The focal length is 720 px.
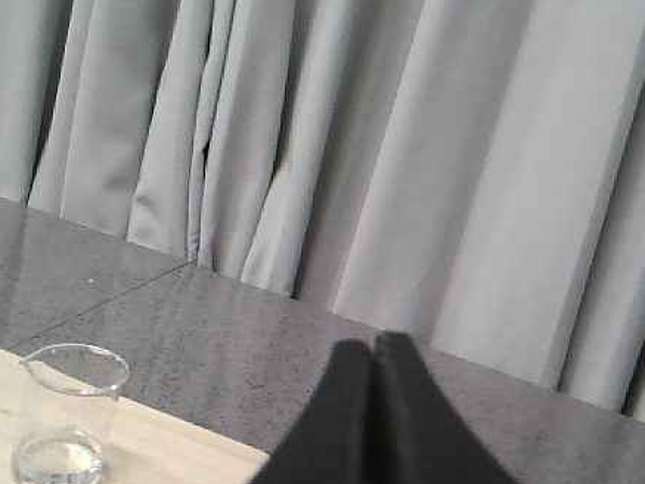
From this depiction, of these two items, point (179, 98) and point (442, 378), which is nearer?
point (442, 378)

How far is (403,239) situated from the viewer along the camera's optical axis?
2.506 feet

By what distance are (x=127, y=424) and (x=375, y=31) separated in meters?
0.47

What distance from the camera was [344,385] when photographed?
97mm

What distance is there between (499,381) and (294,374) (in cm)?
22.6

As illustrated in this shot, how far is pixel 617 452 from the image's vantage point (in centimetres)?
63.7

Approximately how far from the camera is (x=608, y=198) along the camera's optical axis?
70.1cm

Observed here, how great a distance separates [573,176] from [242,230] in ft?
1.18

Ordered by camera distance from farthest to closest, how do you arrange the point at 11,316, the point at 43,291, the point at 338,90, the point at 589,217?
the point at 338,90, the point at 589,217, the point at 43,291, the point at 11,316

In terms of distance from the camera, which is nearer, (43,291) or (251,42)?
(43,291)

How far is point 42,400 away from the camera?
36.7 centimetres

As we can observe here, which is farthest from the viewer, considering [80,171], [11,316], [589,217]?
[80,171]

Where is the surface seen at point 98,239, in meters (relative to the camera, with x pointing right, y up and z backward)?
(-0.243, 0.004, -0.813)

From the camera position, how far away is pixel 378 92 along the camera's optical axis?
2.490ft

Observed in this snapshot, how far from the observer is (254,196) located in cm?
80.5

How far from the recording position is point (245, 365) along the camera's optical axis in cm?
61.5

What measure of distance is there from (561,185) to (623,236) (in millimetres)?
81

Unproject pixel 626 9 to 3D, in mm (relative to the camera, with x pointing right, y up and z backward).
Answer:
(289, 221, -659)

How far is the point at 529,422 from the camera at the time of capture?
0.65 meters

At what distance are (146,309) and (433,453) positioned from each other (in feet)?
2.03

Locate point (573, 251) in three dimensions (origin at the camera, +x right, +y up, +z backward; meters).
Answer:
(0.252, -0.010, -0.714)

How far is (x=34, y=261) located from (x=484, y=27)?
1.624ft

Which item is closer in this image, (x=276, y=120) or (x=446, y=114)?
(x=446, y=114)
